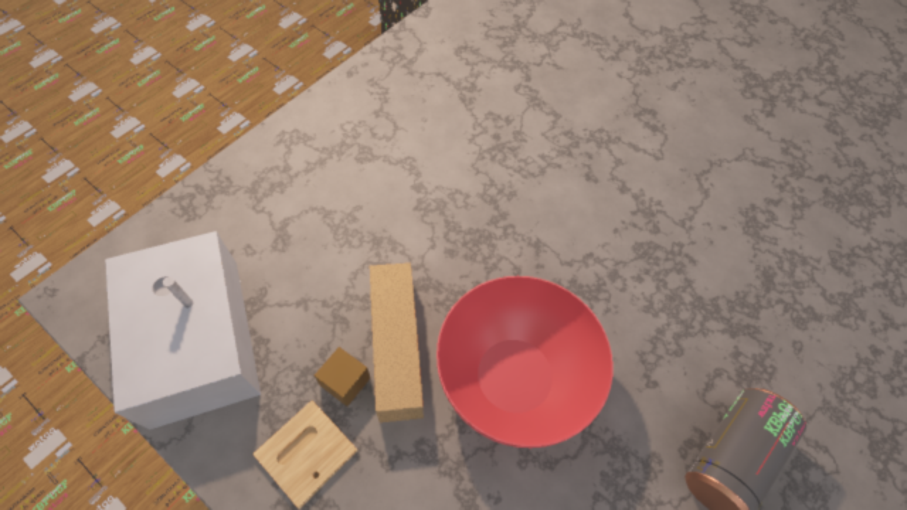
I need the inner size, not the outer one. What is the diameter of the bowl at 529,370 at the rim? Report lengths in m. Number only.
0.17
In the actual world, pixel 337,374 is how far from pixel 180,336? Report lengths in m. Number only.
0.16
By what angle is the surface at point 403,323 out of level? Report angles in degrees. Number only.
0
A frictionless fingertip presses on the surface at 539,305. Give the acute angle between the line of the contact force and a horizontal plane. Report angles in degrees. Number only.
33
